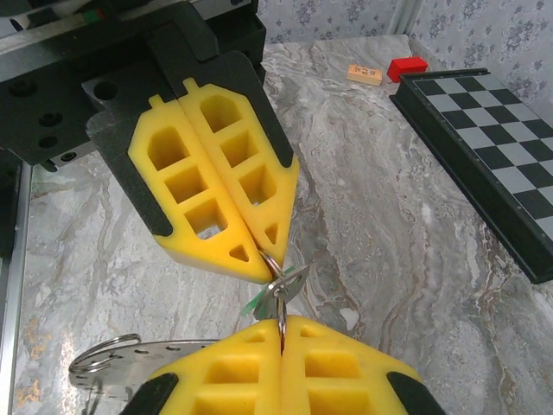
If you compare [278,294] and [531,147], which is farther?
[531,147]

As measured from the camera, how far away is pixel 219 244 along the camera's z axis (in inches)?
3.98

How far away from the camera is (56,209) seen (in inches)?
14.68

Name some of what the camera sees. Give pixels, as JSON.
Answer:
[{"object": "key", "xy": [257, 300]}, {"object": "thin wire ring", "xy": [273, 264]}]

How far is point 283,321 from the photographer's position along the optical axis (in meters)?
0.087

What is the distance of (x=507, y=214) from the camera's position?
398mm

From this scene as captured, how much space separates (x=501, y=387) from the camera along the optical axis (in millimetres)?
307

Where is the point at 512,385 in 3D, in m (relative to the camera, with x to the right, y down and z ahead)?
(0.218, 0.164, 0.309)

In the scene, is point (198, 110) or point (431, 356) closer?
point (198, 110)

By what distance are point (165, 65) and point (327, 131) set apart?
42.5 cm

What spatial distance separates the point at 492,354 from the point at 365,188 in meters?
0.224

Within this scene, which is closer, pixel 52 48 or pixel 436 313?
pixel 52 48

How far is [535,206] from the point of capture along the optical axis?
395 millimetres

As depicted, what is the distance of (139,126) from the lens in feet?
0.306

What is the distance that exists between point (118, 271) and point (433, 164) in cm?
42.8

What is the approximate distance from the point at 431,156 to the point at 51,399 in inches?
20.42

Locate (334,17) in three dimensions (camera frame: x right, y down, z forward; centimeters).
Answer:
(12.1, -40.3, 71.0)

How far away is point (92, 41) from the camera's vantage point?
0.303 feet
